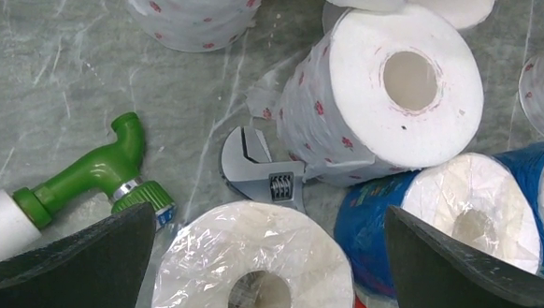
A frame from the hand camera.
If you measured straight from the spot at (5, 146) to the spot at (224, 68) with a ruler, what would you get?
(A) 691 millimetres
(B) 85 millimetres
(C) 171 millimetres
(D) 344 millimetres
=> C
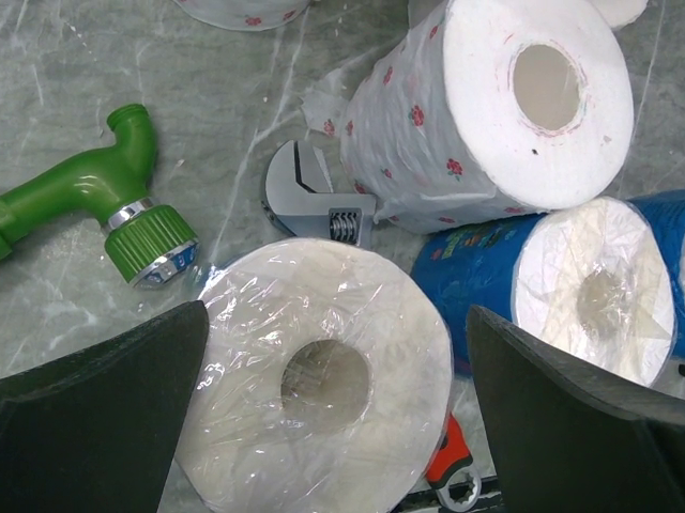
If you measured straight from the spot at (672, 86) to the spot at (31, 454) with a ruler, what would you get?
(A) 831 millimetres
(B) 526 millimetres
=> B
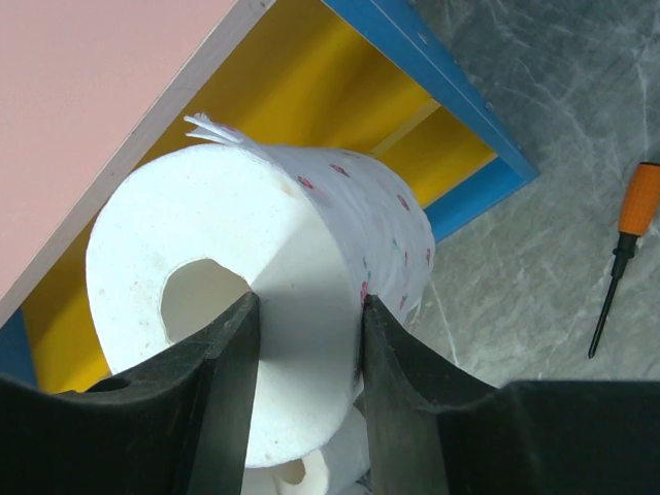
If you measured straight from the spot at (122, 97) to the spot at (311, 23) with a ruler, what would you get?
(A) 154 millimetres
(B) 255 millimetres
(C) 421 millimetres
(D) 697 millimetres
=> A
